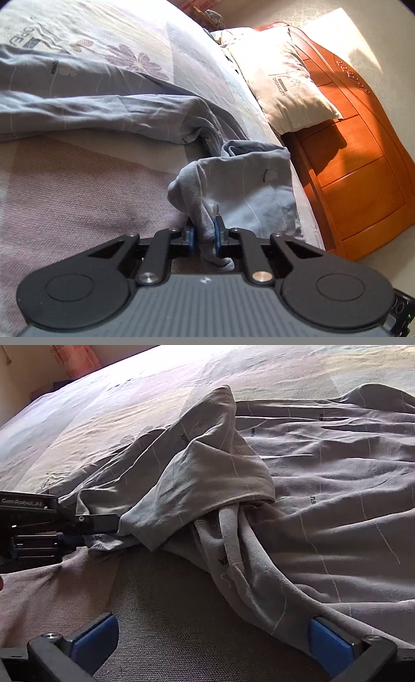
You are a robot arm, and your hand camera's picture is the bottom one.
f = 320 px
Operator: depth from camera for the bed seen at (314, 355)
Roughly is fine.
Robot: 56 centimeters
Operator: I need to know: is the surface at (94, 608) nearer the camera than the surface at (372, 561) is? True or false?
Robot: false
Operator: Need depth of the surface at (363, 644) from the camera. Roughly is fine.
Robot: 9 centimeters
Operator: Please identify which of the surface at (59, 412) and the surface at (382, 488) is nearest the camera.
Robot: the surface at (382, 488)
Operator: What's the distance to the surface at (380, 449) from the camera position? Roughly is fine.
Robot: 27 centimeters
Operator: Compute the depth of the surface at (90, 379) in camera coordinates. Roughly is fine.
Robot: 139 centimeters
